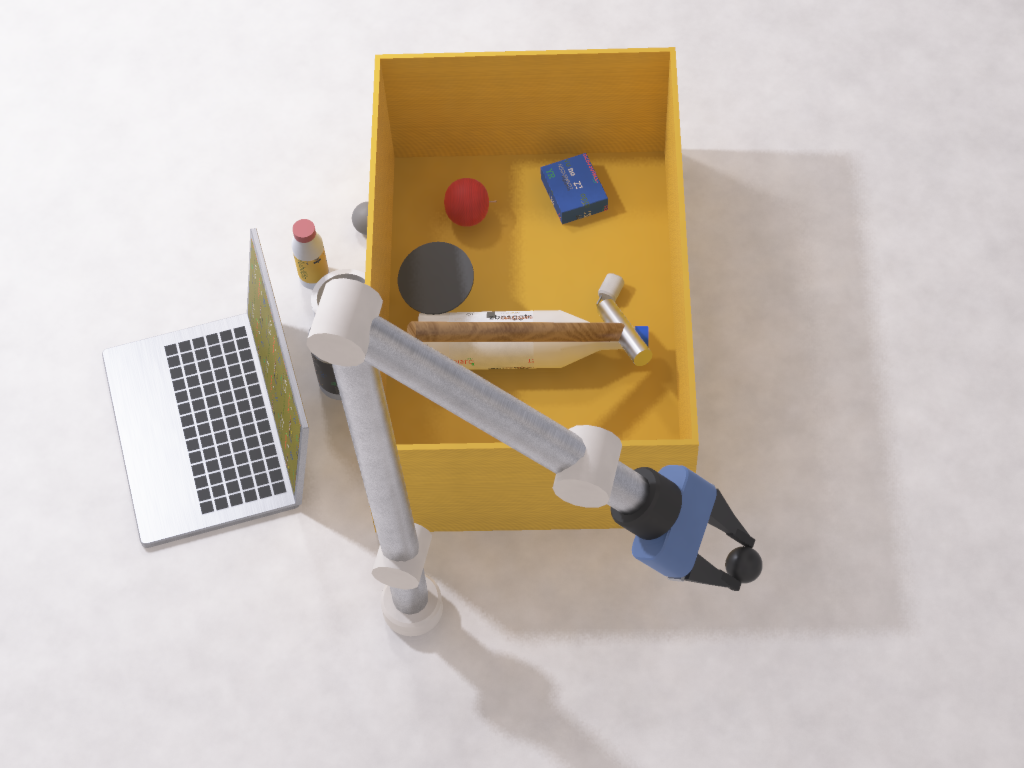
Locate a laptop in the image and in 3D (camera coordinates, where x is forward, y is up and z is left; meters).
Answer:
(211, 419), at (2.493, -0.047, 0.395)

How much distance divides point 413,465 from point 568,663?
31.3 cm

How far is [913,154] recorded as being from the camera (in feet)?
8.813

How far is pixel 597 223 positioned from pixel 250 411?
551mm

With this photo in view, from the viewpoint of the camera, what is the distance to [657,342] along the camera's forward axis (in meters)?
2.540

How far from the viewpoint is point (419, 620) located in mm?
2314

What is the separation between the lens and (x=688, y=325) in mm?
2297

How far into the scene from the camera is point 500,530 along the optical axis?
241.0 centimetres

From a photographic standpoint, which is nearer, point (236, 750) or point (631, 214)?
point (236, 750)

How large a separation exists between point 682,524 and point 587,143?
0.893m

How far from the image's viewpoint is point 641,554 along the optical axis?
193.8 centimetres

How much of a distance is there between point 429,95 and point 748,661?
0.881 meters

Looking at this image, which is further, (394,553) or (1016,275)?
(1016,275)

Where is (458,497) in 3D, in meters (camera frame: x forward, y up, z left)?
(2.330, -0.139, 0.066)

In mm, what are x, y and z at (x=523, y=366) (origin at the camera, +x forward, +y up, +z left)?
(2491, 23, -15)

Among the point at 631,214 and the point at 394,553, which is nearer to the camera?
the point at 394,553

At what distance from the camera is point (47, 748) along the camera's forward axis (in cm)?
228.4

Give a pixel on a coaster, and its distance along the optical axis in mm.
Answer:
[435, 278], 2505 mm

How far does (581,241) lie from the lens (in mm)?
2627
